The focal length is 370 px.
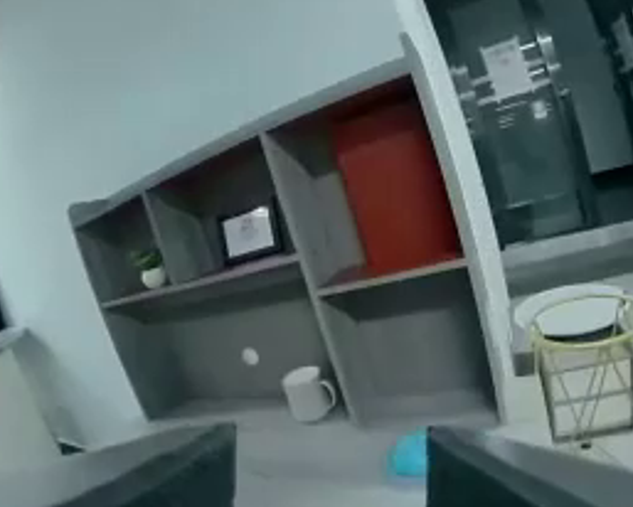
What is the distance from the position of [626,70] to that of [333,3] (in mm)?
3364

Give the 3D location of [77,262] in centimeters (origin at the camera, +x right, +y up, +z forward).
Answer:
(-80.2, -3.1, 113.2)

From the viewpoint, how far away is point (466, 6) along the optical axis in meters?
2.737

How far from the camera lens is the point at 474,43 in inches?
110.31

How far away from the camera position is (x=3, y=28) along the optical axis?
1.115 meters

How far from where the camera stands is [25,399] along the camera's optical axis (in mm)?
1189

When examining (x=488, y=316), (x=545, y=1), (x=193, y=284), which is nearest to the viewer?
(x=488, y=316)

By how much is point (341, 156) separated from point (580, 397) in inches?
53.23

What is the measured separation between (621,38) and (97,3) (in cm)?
371.8

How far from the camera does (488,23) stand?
2709 millimetres

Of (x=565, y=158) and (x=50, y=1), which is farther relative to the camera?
(x=565, y=158)

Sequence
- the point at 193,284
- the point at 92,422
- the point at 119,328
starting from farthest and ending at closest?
the point at 92,422
the point at 119,328
the point at 193,284

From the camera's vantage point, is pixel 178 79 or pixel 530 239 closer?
pixel 178 79

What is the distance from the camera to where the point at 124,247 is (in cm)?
99.1

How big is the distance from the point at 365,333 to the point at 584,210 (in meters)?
3.047

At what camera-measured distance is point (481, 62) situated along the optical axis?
2.827 metres

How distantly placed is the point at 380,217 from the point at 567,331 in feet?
3.320

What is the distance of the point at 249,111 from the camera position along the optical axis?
73.8cm

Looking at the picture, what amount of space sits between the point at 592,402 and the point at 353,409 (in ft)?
4.226

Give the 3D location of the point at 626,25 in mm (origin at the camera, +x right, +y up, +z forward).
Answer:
(2609, 1916, 2273)

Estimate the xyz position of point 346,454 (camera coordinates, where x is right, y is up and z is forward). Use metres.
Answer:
(0.050, -0.349, 0.602)

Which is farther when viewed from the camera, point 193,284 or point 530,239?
point 530,239

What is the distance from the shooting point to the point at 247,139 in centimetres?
60.6
